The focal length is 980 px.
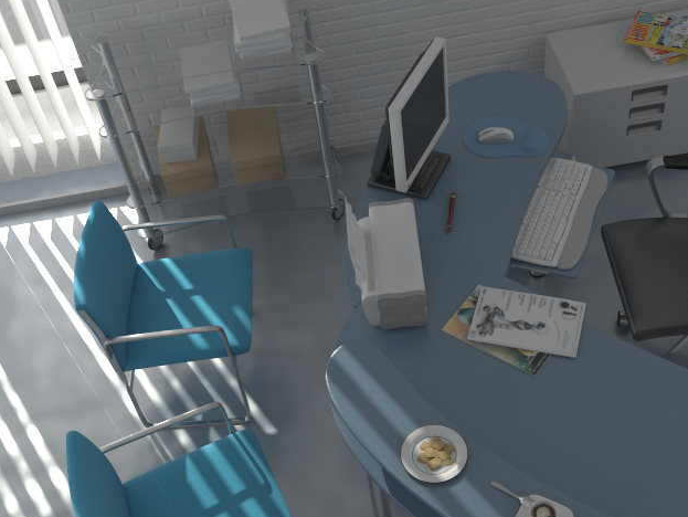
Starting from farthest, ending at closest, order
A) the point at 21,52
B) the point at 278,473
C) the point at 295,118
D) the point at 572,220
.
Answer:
the point at 21,52 > the point at 295,118 > the point at 278,473 > the point at 572,220

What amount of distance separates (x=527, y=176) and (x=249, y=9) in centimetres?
126

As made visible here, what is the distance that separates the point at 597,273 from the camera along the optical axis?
12.7 ft

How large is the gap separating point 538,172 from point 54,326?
206 cm

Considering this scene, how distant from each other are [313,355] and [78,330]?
3.23 ft

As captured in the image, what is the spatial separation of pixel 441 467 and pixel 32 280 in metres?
2.46

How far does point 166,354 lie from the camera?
3313mm

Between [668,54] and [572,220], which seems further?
[668,54]

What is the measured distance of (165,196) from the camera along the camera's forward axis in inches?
158

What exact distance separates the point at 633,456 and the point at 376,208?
1028mm

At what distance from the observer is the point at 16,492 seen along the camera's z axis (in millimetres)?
3468

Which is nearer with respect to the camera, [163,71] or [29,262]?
[163,71]

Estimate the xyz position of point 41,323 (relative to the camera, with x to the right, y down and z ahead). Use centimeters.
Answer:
(-124, 27, 401)

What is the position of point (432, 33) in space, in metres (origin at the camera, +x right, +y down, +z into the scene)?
(0.37, -0.94, 4.13)

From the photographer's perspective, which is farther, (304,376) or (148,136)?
(148,136)

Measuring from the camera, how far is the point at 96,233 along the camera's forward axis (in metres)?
3.35

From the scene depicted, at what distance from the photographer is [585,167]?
10.7 ft

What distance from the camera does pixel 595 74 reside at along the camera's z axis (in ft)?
12.9

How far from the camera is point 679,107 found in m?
3.99

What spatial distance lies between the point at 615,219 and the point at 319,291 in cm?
125

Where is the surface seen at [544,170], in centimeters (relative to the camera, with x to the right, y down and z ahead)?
(67, -29, 326)

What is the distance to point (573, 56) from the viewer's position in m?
4.02

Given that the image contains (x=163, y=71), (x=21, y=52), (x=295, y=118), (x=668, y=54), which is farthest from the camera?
(x=21, y=52)
